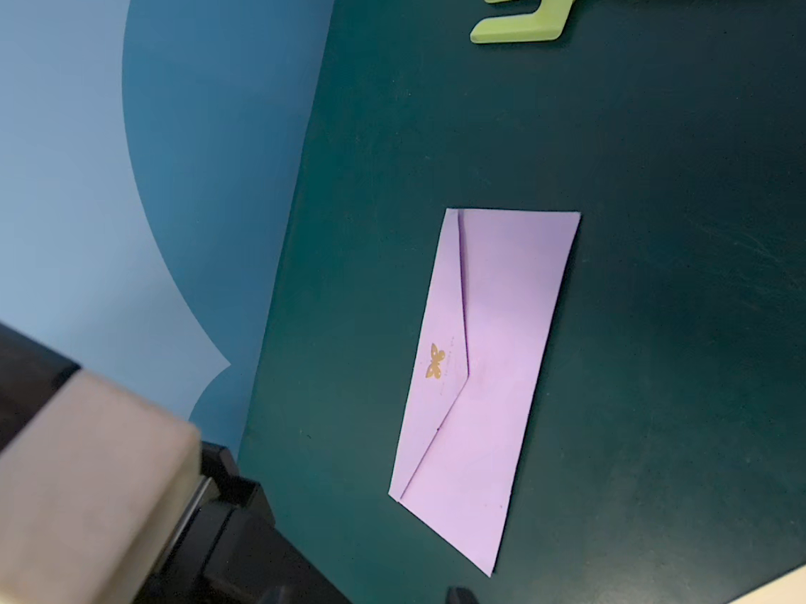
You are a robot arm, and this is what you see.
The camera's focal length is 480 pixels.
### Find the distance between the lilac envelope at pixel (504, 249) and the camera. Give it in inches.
13 inches from the camera.

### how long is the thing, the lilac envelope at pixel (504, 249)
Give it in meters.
I'd put the lilac envelope at pixel (504, 249) at 0.22 meters.

